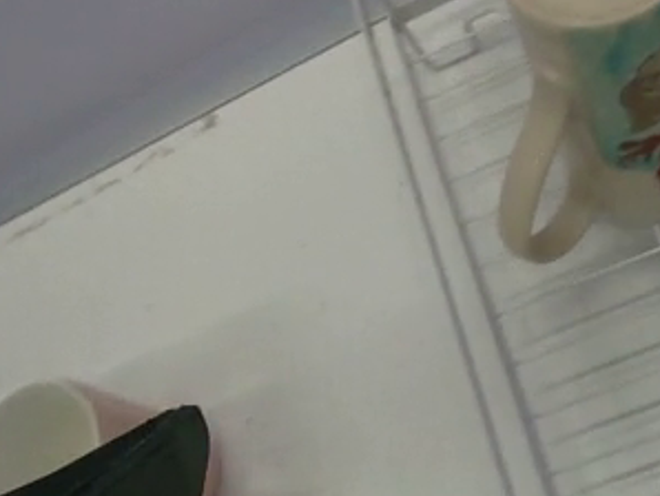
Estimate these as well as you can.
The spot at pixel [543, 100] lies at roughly 32.1 cm from the camera.
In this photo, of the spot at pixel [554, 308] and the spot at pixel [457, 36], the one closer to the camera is the spot at pixel [554, 308].
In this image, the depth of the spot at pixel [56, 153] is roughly 65.8 cm.
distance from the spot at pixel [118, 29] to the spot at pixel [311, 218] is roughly 17.2 cm
